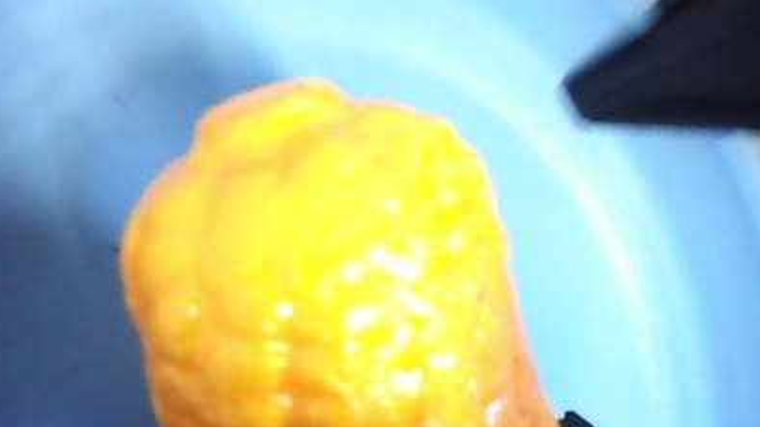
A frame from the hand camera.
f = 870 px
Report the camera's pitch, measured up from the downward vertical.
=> 26 degrees.
